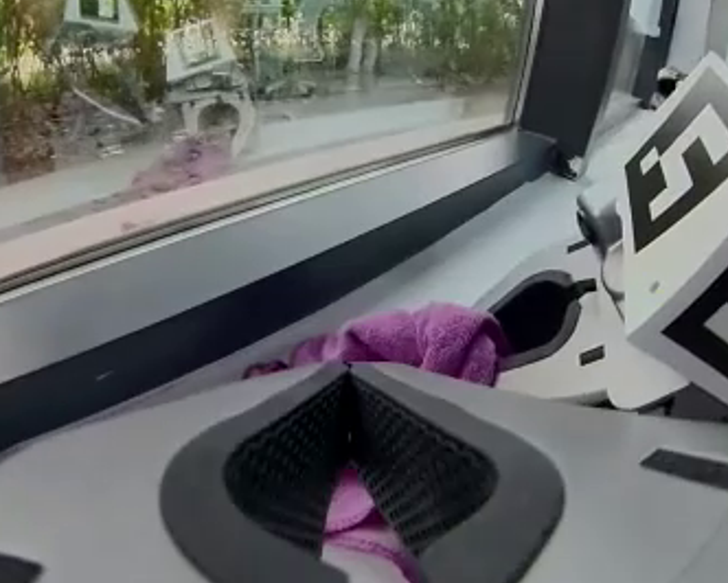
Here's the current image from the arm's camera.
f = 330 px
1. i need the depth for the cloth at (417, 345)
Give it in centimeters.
17.0
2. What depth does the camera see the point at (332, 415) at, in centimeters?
10.3
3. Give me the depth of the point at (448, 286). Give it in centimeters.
28.3
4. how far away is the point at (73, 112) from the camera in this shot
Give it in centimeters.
13.7
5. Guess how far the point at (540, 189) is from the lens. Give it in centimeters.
43.1
